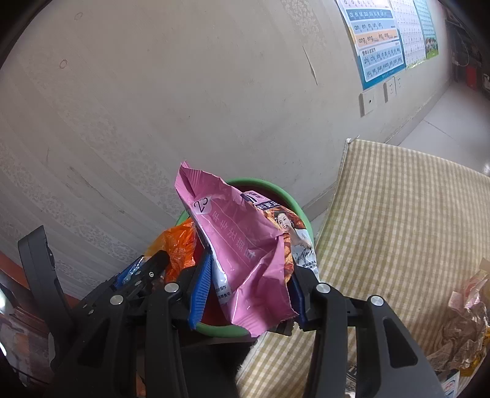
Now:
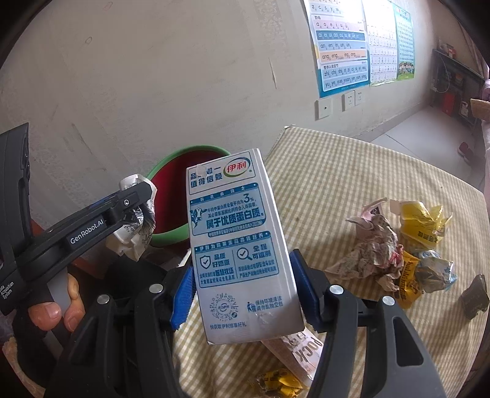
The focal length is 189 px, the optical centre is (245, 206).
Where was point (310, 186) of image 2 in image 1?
[400, 241]
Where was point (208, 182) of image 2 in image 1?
moved
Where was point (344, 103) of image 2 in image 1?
[386, 93]
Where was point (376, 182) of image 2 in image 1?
[465, 225]
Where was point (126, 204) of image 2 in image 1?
moved
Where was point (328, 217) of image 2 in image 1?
[421, 287]
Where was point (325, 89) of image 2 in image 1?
[367, 79]
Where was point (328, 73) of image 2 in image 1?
[367, 60]
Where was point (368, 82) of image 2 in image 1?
[404, 65]
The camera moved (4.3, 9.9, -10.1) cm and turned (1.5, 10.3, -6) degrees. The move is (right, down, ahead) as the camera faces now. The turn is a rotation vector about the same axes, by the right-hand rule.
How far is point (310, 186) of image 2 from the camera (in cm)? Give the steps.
Match in image 1: (400, 241)
Lens distortion: too large to triangulate
Estimated depth ≈ 29.9 cm
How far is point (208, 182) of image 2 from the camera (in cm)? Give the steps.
Match in image 1: it moved, so can't triangulate
Estimated depth ≈ 11.2 cm
